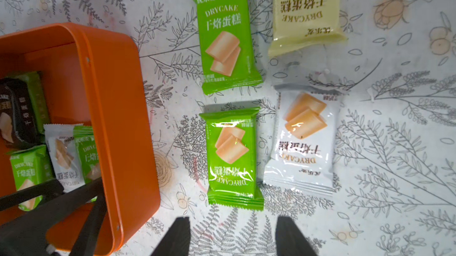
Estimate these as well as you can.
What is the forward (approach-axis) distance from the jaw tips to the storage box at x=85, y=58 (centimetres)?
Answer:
Still 9.0 cm.
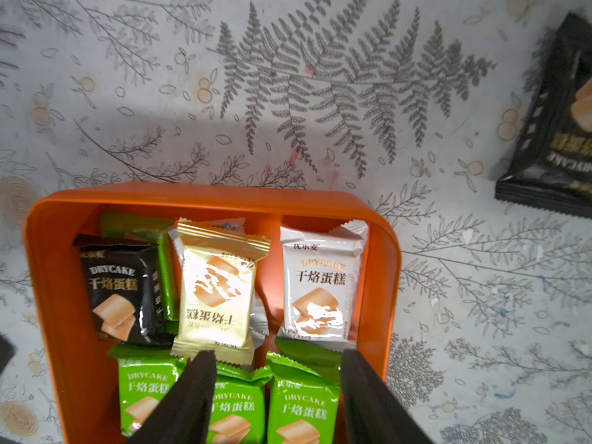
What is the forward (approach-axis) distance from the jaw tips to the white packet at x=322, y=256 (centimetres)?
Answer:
Still 6.3 cm.
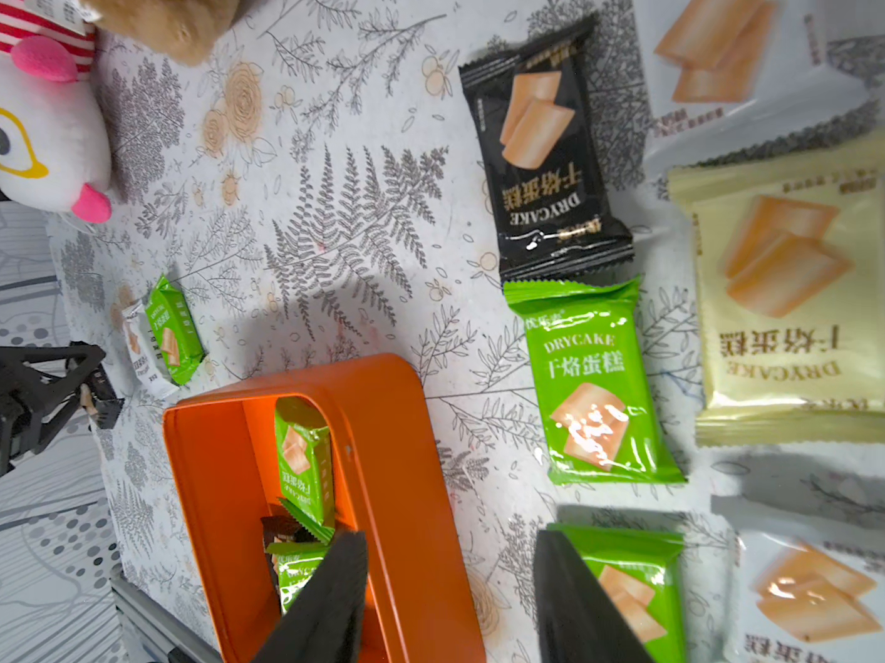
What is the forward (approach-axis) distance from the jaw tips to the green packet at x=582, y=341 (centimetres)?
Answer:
Still 7.4 cm.
